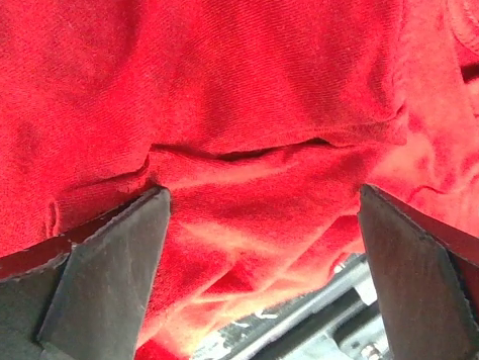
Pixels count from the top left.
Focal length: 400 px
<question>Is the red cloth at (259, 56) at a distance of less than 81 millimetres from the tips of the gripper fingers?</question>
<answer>Yep.</answer>
